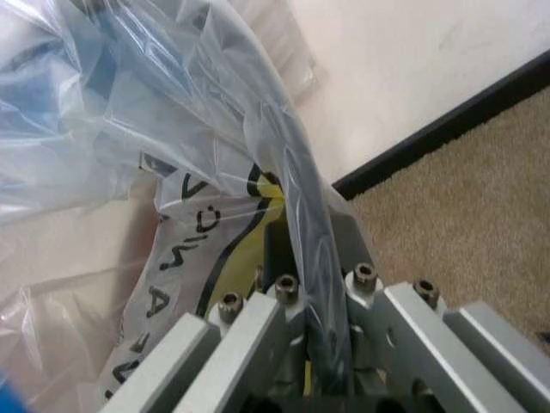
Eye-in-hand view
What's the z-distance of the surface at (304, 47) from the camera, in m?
roughly 0.365 m

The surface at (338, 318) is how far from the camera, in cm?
roughly 8.7 cm

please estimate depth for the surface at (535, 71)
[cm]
roughly 42.5 cm

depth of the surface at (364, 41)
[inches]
roughly 14.7 in

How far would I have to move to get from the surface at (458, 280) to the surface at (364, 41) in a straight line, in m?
roughly 0.291 m

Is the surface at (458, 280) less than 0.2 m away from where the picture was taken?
no

